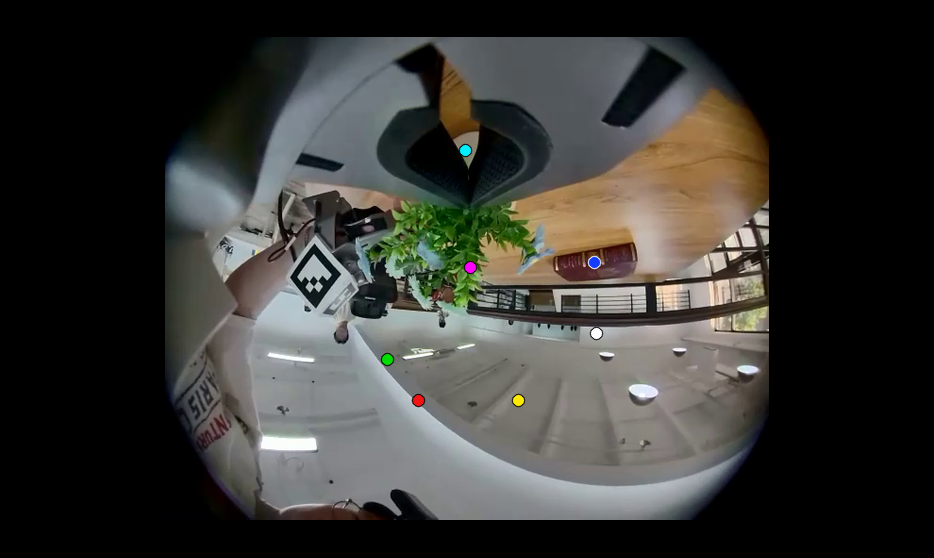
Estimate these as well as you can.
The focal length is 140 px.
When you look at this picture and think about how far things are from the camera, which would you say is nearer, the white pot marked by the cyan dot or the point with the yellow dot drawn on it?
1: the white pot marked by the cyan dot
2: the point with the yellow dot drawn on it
1
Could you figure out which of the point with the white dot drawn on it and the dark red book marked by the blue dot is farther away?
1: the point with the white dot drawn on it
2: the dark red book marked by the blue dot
1
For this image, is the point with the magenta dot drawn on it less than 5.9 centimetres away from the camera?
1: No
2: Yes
1
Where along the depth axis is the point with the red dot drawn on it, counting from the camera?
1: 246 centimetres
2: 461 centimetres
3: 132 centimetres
3
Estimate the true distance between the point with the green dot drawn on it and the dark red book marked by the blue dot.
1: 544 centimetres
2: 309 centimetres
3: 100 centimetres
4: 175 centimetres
2
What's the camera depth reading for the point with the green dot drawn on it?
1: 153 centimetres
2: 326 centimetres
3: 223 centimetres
3
